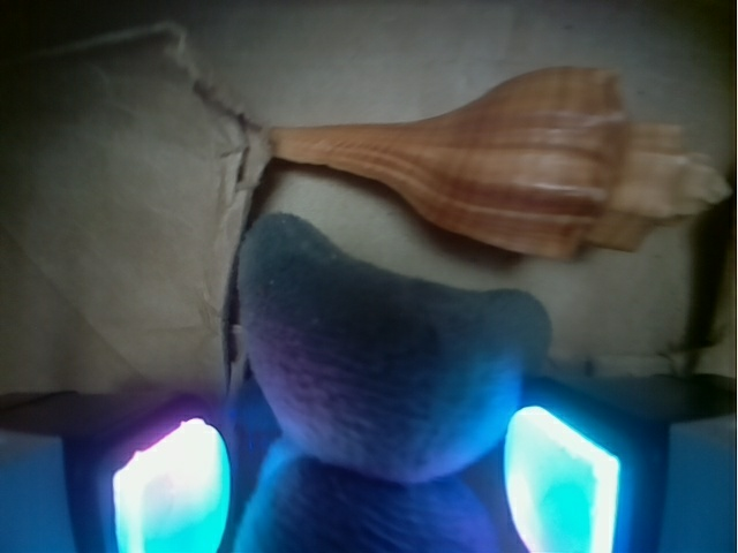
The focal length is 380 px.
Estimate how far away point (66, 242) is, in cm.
7.6
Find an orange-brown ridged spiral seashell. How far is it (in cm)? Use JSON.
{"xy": [507, 160], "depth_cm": 5.3}
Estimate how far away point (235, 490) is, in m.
0.08
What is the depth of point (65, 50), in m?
0.07
